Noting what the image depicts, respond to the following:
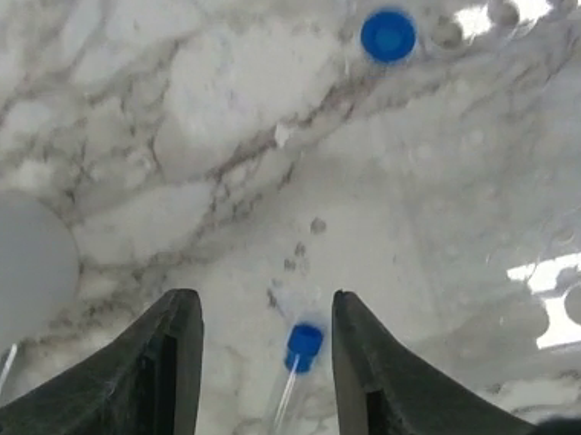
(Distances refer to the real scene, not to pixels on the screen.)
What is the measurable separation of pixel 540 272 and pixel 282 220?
0.097m

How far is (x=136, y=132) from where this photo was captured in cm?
26.0

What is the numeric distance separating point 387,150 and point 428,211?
0.027m

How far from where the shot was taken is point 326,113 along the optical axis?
24.4cm

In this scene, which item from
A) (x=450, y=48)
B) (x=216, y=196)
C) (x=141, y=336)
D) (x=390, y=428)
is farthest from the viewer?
(x=216, y=196)

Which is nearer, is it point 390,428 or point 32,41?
point 390,428

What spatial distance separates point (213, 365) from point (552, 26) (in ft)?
0.594

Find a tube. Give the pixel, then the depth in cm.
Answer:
[286,400], 27.0 cm

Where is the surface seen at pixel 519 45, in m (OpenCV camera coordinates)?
(0.078, -0.059, 0.226)

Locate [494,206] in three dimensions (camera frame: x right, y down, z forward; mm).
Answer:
(73, -4, 239)

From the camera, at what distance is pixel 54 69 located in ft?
0.857

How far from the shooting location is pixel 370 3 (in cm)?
23.3

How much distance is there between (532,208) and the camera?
23.6 cm

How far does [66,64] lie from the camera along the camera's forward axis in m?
0.260

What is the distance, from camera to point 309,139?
0.247m

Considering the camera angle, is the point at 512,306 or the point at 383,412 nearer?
the point at 383,412

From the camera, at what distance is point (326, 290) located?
0.844 feet

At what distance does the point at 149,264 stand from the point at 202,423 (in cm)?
7.2
